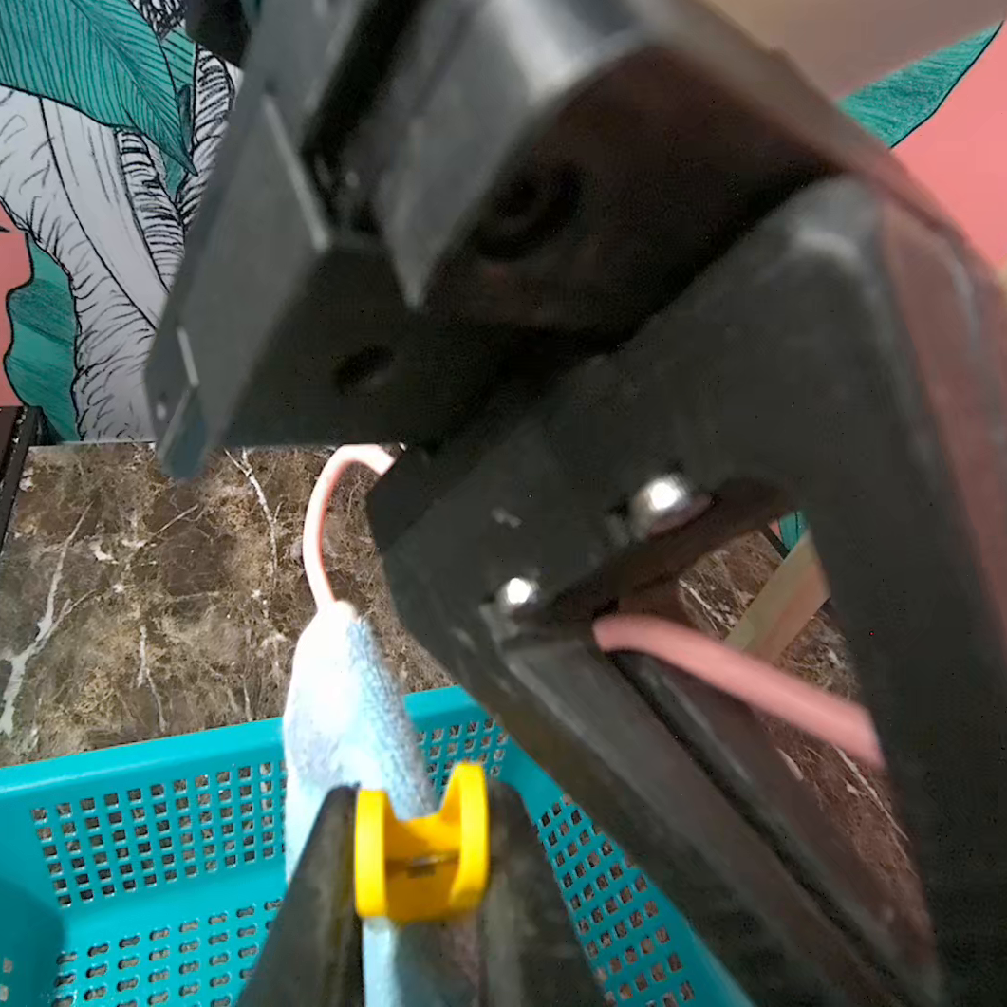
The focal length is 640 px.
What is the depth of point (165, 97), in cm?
48.8
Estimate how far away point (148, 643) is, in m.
0.466
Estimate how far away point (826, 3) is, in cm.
6.2
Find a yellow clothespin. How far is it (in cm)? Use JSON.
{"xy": [420, 854], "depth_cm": 8.3}
